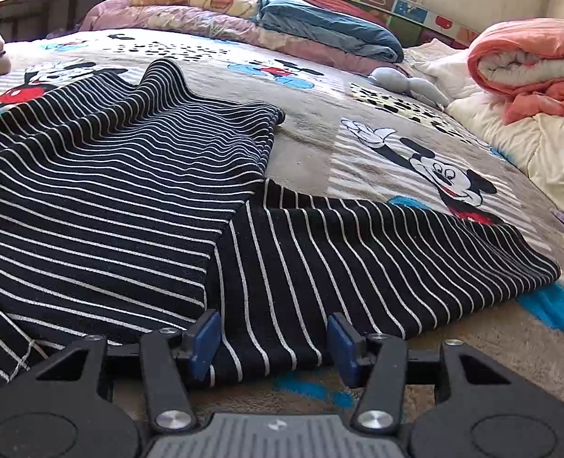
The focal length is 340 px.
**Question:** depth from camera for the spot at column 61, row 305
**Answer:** ~126 mm.

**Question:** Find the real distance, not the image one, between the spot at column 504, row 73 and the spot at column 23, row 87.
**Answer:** ~993 mm.

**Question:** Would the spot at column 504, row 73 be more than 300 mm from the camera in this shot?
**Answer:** Yes.

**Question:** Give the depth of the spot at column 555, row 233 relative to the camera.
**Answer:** ~384 mm.

